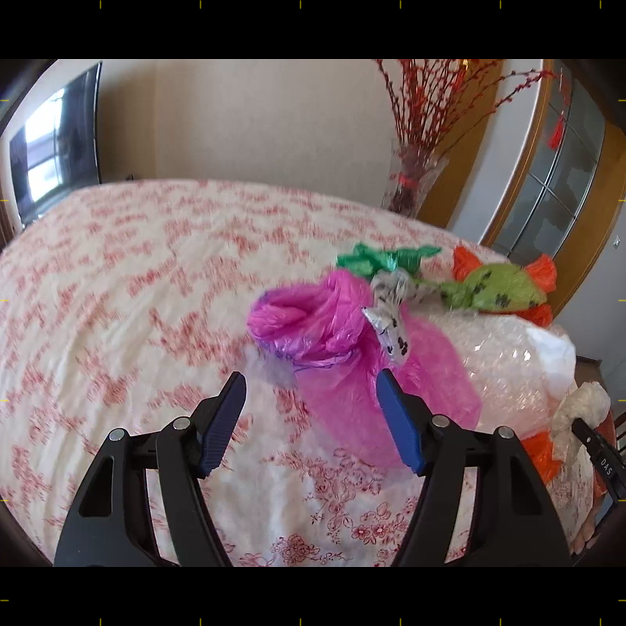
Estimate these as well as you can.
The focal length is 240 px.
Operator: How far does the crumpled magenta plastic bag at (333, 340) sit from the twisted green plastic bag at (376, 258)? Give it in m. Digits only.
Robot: 0.128
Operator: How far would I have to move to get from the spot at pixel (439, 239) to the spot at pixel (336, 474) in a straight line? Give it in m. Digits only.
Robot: 0.407
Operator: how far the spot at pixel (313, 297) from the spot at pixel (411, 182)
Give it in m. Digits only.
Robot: 0.453
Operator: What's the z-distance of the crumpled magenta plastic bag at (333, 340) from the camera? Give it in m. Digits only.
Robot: 0.128
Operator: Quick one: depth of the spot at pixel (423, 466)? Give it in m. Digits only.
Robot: 0.056
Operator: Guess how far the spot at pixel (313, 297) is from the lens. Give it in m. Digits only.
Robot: 0.145
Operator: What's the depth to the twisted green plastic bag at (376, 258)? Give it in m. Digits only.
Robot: 0.225
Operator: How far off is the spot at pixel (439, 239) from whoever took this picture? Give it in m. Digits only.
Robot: 0.377
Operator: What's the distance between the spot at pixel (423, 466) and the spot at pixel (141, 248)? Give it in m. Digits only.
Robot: 0.310
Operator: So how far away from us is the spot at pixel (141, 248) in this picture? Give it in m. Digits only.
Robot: 0.222
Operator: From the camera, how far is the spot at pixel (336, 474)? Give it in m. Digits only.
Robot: 0.118
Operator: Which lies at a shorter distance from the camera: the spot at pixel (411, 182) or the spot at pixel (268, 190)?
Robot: spot at pixel (268, 190)
